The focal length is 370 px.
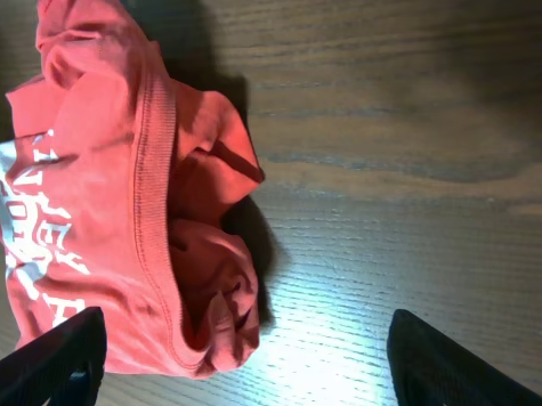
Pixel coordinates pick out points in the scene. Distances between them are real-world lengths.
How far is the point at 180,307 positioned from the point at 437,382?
0.373 ft

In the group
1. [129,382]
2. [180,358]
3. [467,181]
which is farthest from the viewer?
[129,382]

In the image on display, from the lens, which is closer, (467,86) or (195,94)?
(467,86)

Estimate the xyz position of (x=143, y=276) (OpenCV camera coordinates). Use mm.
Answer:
(-59, 34, 167)

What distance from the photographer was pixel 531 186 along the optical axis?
6.94 inches

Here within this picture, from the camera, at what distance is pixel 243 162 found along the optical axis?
0.22 metres

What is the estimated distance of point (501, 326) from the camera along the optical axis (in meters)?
0.18

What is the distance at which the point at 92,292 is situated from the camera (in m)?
0.19

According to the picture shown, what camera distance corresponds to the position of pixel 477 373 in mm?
65

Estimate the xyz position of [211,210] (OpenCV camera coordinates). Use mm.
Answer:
(-35, 4, 213)

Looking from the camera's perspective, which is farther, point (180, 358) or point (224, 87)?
point (224, 87)

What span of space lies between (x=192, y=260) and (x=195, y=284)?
0.040 ft

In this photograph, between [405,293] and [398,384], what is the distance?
11.6 centimetres

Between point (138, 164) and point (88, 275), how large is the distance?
69mm

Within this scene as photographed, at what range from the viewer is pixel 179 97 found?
190 millimetres

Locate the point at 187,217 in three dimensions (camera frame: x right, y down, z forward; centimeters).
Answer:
(-4.7, 0.8, 20.5)

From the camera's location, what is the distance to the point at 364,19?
0.20 m

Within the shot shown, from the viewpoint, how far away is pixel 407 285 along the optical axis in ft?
0.65

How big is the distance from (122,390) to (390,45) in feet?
1.00

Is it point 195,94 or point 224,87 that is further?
point 224,87

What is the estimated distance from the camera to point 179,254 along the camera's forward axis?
18.4 cm

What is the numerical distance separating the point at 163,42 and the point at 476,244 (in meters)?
0.22

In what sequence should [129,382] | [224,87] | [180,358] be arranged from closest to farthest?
[180,358]
[224,87]
[129,382]
